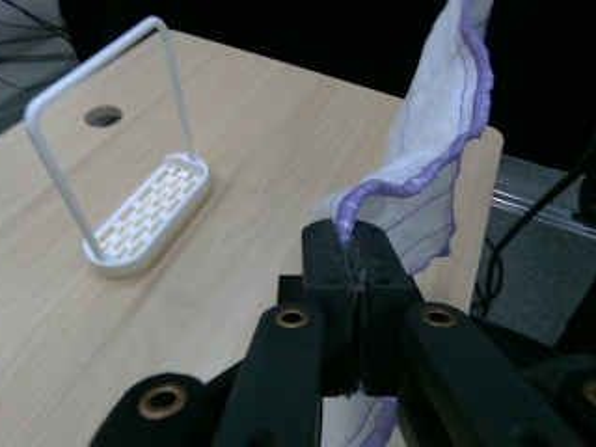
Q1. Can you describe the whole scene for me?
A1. A black gripper is holding a white cloth with a purple edge over a light wood-look table. A white rack with a tall looped handle and a slotted base stands on the table to the left, near a round hole in the tabletop. Beyond the table there are dark areas, grey carpet and some black cables.

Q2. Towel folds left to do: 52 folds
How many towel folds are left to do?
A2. There are 52 folds left to do.

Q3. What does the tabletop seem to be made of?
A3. It seems to be made of light-coloured wood or a wood-look laminate.

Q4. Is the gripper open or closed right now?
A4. The gripper is closed, with its jaws pinched together.

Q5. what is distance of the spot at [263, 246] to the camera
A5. 43 centimetres.

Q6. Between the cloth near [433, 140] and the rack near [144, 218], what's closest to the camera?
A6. The cloth.

